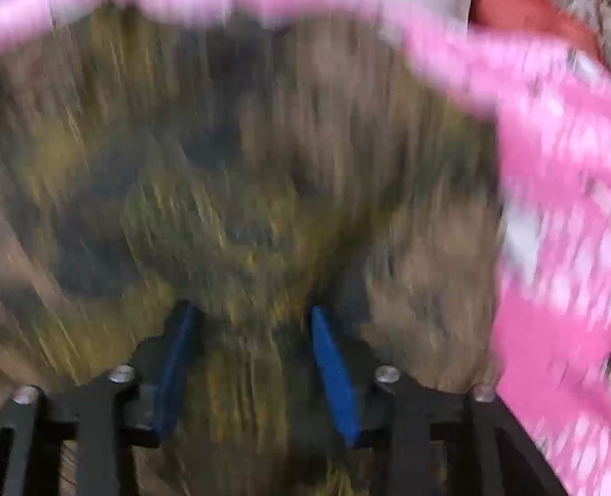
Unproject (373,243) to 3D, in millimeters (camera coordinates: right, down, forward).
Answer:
(31, -2, 147)

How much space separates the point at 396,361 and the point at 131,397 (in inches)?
3.91

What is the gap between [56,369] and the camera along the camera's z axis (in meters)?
0.103

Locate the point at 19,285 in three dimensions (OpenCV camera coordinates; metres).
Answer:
(-0.135, 0.021, 0.114)

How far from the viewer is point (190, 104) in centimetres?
15.9

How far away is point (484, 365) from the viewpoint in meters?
0.129

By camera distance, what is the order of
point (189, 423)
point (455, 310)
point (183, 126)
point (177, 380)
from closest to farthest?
point (177, 380) → point (189, 423) → point (455, 310) → point (183, 126)

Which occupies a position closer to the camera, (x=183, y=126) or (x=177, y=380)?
(x=177, y=380)

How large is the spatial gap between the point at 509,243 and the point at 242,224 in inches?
5.94

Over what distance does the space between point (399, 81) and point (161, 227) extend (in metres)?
0.152

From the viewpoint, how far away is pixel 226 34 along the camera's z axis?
0.168 meters

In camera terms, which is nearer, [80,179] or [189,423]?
[189,423]

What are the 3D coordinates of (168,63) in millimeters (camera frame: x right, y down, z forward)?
(-79, -111, 163)

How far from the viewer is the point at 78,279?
0.403ft

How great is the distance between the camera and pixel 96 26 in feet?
0.547

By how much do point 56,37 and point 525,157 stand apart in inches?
14.12

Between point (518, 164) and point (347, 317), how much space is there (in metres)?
0.150

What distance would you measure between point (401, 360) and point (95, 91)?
223 mm

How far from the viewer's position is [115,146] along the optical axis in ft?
0.488

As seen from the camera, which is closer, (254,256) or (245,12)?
(254,256)

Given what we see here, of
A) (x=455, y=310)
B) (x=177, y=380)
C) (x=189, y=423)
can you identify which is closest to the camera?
(x=177, y=380)

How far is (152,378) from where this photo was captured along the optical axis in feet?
0.242

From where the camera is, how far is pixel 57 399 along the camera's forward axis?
0.193 ft
